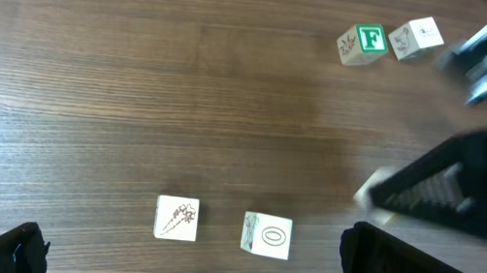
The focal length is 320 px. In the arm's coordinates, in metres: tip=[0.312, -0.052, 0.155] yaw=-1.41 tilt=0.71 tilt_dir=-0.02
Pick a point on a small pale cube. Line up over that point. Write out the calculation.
Small pale cube: at (177, 208)
Going straight down, the gripper lands at: (166, 220)
Error right in the picture ≈ 0.007 m
Error up in the picture ≈ 0.008 m
Picture right, in the arm's axes = (cos(yaw), sin(yaw)) = (cos(-1.41), sin(-1.41)) = (0.160, -0.987)
Picture up, in the arm's axes = (-sin(yaw), cos(yaw)) = (0.987, 0.160)
Move = error right * picture right + error up * picture up = 0.007 * (0.160, -0.987) + 0.008 * (0.987, 0.160) = (0.009, -0.006) m
Target = tip + move = (0.312, -0.052) + (0.009, -0.006) = (0.321, -0.058) m
Distance to move = sqrt(0.009^2 + (-0.006)^2) = 0.011 m
Lined up before moving (within 0.02 m)? 0.011 < 0.02, so yes
